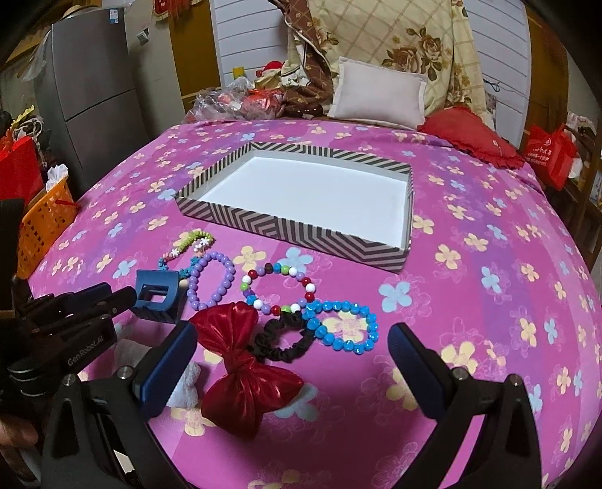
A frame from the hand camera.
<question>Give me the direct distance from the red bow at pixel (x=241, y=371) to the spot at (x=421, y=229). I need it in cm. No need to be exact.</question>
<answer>28</answer>
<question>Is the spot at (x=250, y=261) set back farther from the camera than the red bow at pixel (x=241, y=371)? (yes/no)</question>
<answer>Yes</answer>
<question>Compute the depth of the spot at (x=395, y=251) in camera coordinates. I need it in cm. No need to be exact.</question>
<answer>21</answer>
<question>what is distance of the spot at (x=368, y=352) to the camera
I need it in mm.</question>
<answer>180</answer>
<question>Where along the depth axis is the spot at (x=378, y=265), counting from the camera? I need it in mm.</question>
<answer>237</answer>
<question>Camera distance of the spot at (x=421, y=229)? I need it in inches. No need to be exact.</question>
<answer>11</answer>
